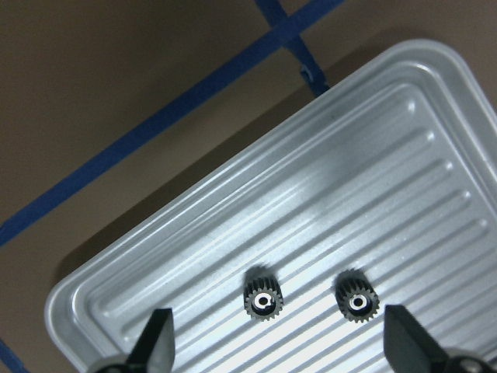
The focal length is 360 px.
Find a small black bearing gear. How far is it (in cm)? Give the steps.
Position in the image: (358, 301)
Edges: (339, 307), (370, 286)
Span in the image = √((370 − 339)² + (307 − 286)²) = 37 px
Physical span ≈ 2.1 cm
Depth = focal length × physical span ÷ span in the image = 360 × 2.1 ÷ 37 = 20.4 cm
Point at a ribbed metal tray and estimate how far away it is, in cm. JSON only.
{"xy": [375, 182], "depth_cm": 19.3}
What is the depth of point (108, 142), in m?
0.193
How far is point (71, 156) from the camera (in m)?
0.194
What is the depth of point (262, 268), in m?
0.202
